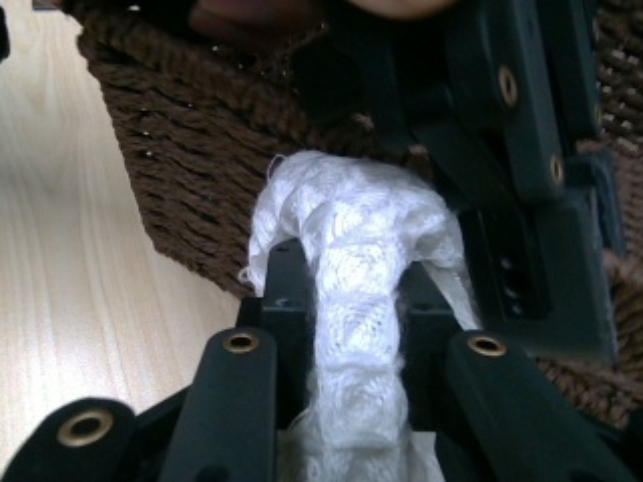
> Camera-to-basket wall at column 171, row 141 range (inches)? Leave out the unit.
5.6
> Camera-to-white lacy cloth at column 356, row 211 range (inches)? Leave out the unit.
3.2
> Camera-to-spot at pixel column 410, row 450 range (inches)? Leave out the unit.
2.9
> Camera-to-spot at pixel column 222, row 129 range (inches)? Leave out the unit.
5.0
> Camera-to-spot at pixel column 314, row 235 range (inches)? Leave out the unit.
3.3
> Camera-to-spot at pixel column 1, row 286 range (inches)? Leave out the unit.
7.3
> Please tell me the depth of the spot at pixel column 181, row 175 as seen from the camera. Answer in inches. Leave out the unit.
6.0
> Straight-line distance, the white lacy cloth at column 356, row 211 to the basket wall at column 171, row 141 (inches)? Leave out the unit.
3.4
